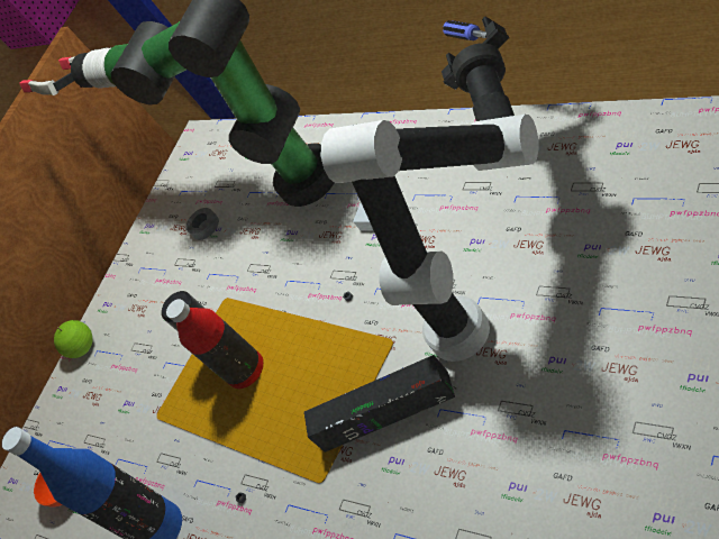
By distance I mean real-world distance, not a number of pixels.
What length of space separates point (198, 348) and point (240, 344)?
0.07 m

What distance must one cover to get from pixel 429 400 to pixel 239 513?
0.31m

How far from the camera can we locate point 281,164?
61.36 inches

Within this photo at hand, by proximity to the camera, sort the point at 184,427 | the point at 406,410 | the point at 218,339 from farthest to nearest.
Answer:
the point at 184,427 → the point at 218,339 → the point at 406,410

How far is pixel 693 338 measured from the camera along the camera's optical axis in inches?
45.53

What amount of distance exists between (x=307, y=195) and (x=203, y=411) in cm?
38.7

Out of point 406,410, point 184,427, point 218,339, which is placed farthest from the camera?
point 184,427

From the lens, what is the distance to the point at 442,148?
1161mm

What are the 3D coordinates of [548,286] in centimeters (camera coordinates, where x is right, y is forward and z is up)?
(24.8, 129.2, -2.3)

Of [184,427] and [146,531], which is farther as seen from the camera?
[184,427]

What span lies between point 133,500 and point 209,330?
24.9 cm

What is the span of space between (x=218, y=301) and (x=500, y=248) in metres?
0.48

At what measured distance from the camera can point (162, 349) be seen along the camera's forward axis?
5.179 feet

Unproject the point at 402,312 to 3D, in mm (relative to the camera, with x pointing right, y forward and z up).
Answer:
(61, 1384, -61)

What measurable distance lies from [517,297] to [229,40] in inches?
20.79

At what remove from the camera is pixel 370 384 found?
4.183 feet

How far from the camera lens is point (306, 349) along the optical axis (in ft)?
4.68

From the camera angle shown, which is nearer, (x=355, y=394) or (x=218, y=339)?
(x=355, y=394)

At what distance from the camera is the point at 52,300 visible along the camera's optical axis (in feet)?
5.92

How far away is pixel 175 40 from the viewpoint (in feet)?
4.38

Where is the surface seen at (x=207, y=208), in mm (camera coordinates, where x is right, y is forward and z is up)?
(-267, 1698, 107)

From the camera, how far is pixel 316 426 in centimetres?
127.8
